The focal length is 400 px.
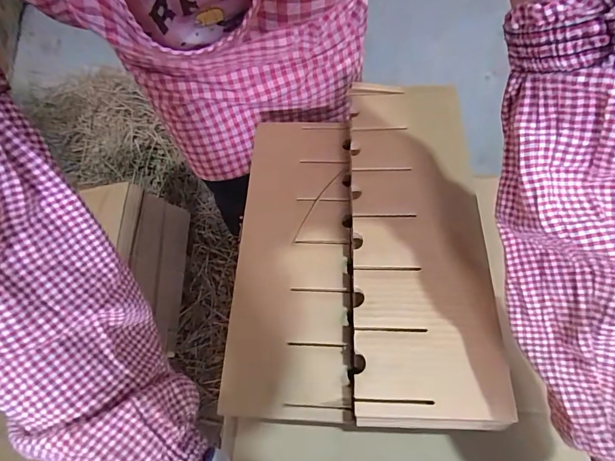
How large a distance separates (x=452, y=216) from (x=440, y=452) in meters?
0.242

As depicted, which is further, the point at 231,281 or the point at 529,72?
the point at 231,281

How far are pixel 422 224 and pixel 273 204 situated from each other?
18.6cm

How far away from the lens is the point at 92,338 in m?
0.241

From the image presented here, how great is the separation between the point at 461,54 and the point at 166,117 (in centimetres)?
125.2

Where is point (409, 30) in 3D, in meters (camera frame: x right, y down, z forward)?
(0.380, -0.742, 1.471)

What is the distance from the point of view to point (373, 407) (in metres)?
0.335

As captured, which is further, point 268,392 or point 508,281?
point 268,392

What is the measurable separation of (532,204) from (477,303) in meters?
0.163

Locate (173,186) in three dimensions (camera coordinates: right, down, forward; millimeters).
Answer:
(-439, -143, 1299)

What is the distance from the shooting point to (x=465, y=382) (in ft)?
1.092

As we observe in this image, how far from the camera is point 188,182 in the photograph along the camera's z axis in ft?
4.293

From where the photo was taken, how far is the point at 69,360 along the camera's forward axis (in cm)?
22.7

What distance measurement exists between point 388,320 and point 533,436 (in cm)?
20.7

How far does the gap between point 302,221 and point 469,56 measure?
129.8 cm

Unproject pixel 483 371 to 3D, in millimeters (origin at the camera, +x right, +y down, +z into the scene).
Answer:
(149, 119, 335)

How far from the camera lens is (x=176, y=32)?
253 millimetres

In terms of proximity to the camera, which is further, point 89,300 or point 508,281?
point 508,281

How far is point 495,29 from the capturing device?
143.9 cm

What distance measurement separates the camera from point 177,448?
24.0 centimetres

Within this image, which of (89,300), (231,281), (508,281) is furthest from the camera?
(231,281)

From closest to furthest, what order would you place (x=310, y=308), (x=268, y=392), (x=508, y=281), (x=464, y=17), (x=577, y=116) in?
(x=577, y=116) < (x=508, y=281) < (x=268, y=392) < (x=310, y=308) < (x=464, y=17)

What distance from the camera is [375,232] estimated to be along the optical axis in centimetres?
40.5
